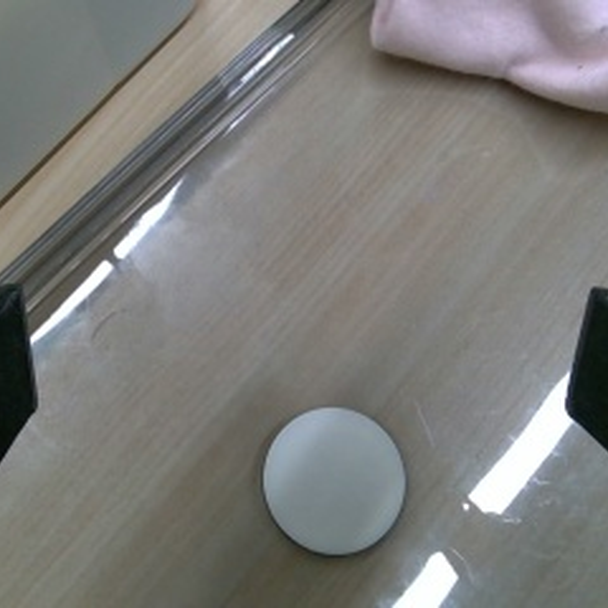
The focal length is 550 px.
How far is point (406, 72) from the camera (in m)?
0.173
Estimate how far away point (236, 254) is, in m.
0.159
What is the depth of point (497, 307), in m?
0.154
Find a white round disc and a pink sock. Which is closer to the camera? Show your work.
White round disc: pixel (335, 482), depth: about 13.8 cm
Pink sock: pixel (548, 49), depth: about 16.9 cm
Comparison: 13.8 < 16.9
Answer: white round disc
